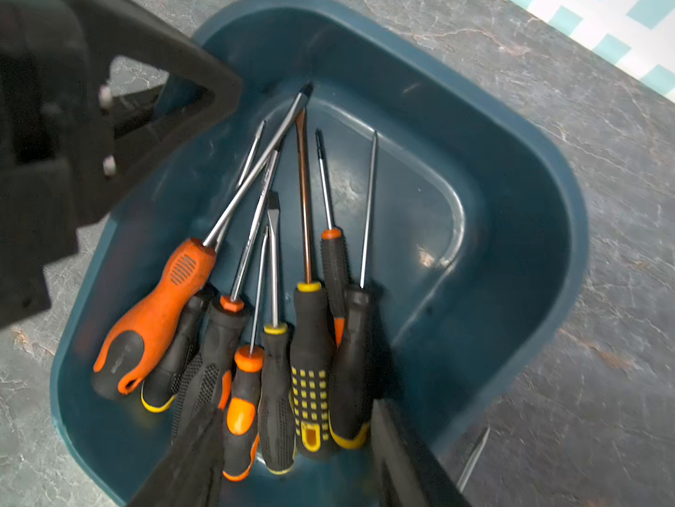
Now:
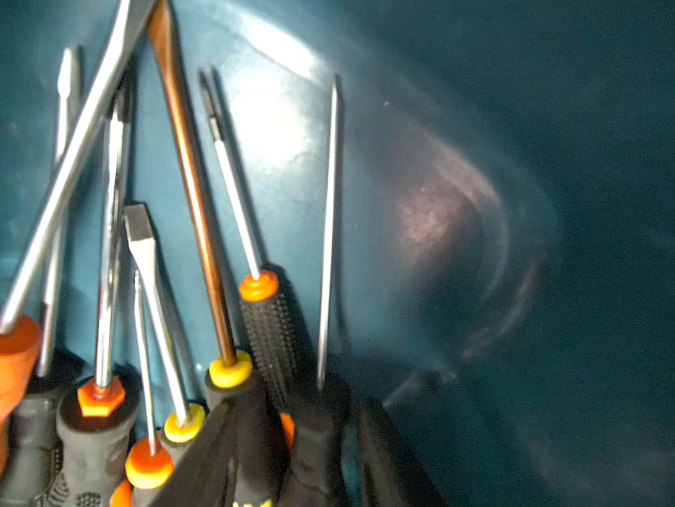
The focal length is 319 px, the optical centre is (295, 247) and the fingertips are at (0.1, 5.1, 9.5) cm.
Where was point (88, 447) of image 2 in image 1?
[223, 326]
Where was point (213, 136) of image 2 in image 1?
[318, 157]
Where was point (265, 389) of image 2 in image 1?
[327, 301]
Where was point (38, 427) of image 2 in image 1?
[191, 320]
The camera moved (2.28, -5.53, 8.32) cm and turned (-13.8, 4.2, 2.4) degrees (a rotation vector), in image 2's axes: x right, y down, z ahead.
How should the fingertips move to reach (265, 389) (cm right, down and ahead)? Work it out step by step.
Same point in image 1: (327, 301)
Lens distortion: small
With the camera's turn undone = (327, 301) rotated by (13.8, -4.2, -2.4) degrees = (304, 223)
Shift in y = 223 − 389 = -166 px
Pixels from centre = 223 − 247 = -24 px
Depth = (focal length × move down − pixels from centre × move ahead) ÷ shift = (319 × (-5.53) − (-24) × 8.32) ÷ (-166) = (-1764.07 − (-199.68)) ÷ (-166) = -1564.39 ÷ (-166) = 9.4 cm
Right of the camera ≈ -0.9 cm
Down from the camera ≈ 3.9 cm
From the fingertips = (right, down, depth) − fingertips = (-0.9, 3.9, 9.4) − (0.1, 5.1, 9.5) = (-1.0, -1.2, -0.1) cm
Between the fingers? maybe
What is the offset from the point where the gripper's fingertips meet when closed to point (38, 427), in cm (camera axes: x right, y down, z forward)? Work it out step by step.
Same point in image 1: (191, 320)
Lens distortion: small
With the camera's turn undone = (191, 320) rotated by (13.8, -4.2, -2.4) degrees = (169, 248)
Shift in y = 248 − 427 = -179 px
Pixels from centre = 248 − 247 = 1 px
Depth = (focal length × move down − pixels from centre × move ahead) ÷ shift = (319 × (-5.53) − 1 × 8.32) ÷ (-179) = (-1764.07 − 8.32) ÷ (-179) = -1772.39 ÷ (-179) = 9.9 cm
Right of the camera ≈ -8.0 cm
Down from the camera ≈ 5.2 cm
From the fingertips = (right, down, depth) − fingertips = (-8.0, 5.2, 9.9) − (0.1, 5.1, 9.5) = (-8.1, 0.1, 0.4) cm
Between the fingers? no
